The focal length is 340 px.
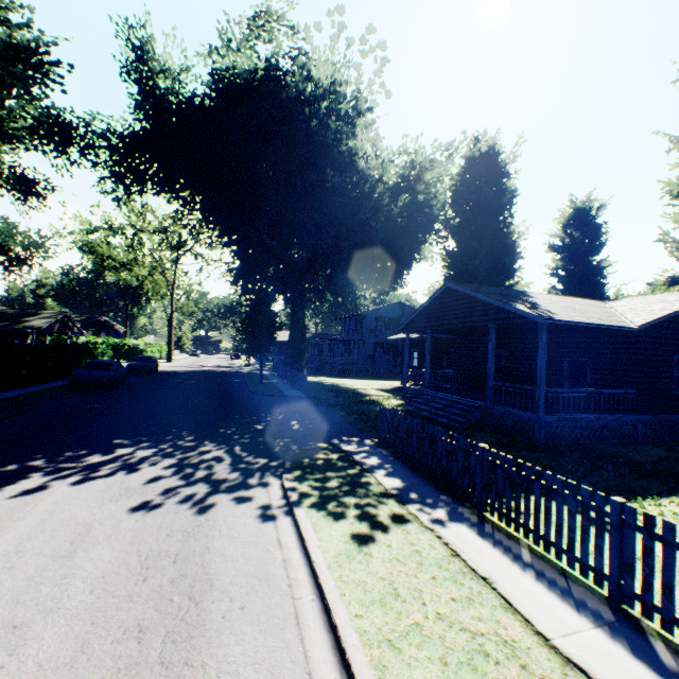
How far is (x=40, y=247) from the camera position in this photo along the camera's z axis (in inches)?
1667

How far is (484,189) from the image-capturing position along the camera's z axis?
27.5 meters

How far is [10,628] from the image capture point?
11.4 feet

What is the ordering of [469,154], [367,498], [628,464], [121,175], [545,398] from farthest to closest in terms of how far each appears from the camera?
[121,175] → [469,154] → [545,398] → [628,464] → [367,498]

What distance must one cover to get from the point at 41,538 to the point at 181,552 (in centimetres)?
215

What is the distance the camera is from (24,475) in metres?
7.25

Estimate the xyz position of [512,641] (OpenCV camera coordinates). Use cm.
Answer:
(180, 313, 353)

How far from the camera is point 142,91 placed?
23.3 meters

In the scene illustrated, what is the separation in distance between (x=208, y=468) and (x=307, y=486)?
105 inches

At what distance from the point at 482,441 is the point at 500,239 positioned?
17963 millimetres

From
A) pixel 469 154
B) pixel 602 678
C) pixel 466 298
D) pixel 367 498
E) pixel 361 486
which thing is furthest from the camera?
pixel 469 154

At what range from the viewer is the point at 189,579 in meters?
4.35

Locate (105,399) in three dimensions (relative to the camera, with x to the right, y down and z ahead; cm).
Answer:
(-1165, 299, 1691)

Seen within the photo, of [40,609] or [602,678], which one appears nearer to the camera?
[602,678]

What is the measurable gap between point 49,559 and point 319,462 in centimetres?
545

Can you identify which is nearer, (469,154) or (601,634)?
(601,634)

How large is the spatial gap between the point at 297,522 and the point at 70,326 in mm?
47418

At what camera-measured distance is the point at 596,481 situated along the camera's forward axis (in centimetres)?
866

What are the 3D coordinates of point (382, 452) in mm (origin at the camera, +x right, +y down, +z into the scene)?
(1263, 3320, 9977)

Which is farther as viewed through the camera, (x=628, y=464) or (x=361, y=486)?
(x=628, y=464)

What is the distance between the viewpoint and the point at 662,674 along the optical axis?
128 inches

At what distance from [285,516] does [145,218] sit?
146 ft

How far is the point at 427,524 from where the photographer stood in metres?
5.88
